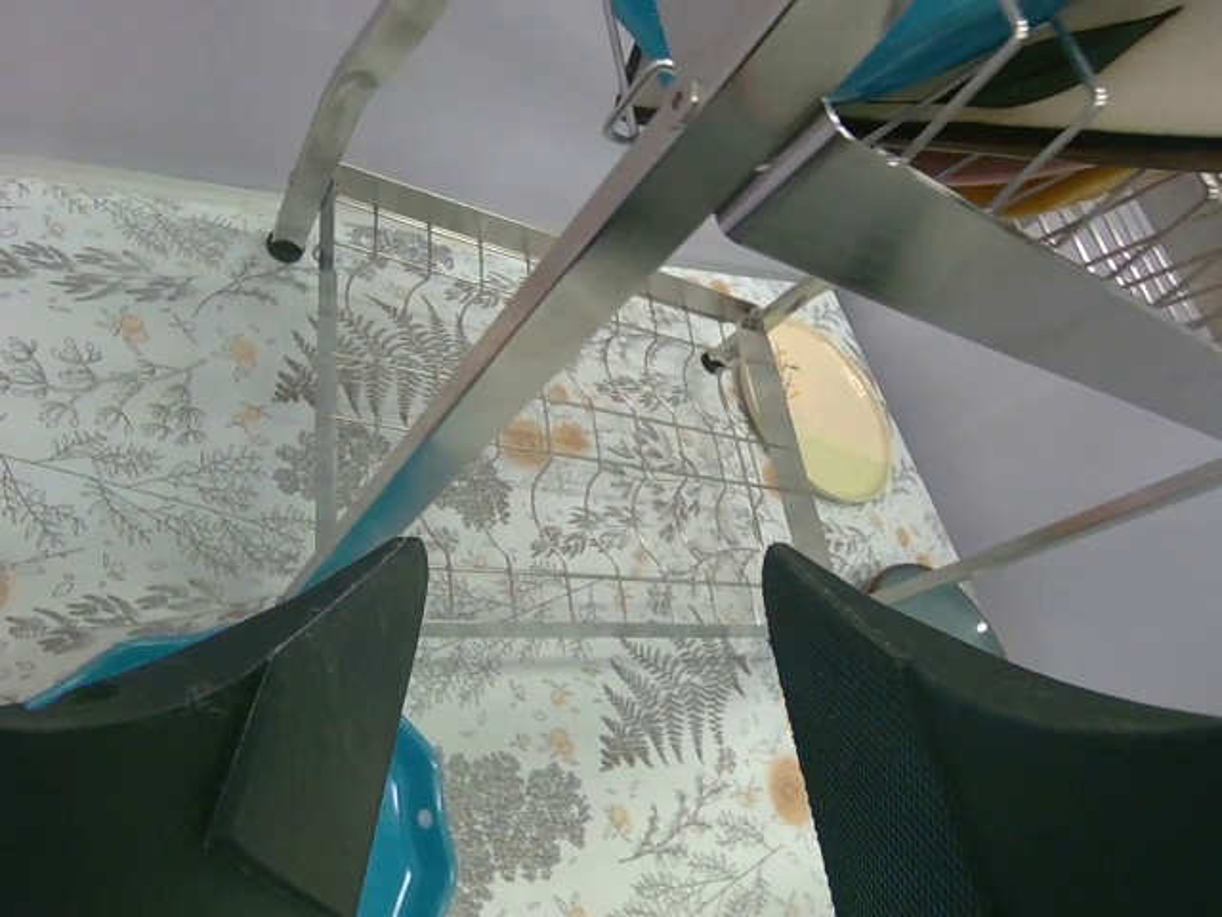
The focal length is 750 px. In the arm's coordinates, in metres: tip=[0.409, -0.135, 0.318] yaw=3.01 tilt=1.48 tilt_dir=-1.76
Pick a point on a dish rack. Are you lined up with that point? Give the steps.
Dish rack: at (1083, 295)
Going straight down, the gripper lands at: (247, 786)
Offset right in the image ≈ 0.096 m
Offset up in the image ≈ 0.067 m
Image right, in the arm's axes = (cos(yaw), sin(yaw)) = (cos(3.01), sin(3.01)) = (-0.991, 0.131)
Image up, in the arm's axes = (-sin(yaw), cos(yaw)) = (-0.131, -0.991)
Move = offset right · image right + offset up · image up = 0.096 · (-0.991, 0.131) + 0.067 · (-0.131, -0.991) = (-0.104, -0.054) m
New position = tip + move = (0.409, -0.135) + (-0.104, -0.054) = (0.305, -0.189) m
Length of the move = √((-0.104)² + (-0.054)²) = 0.117 m
Lined up (within 0.02 m)? 0.117 ≥ 0.02, so no
